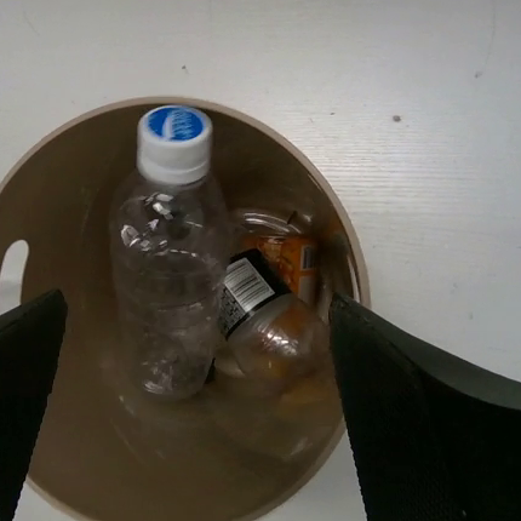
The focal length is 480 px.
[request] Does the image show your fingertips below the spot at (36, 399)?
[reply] No.
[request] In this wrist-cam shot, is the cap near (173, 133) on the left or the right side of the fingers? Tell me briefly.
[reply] The side of the gripper that the cap near (173, 133) is on is the left.
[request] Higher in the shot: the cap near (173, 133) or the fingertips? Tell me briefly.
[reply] In the shot, the cap near (173, 133) appears higher than the fingertips.
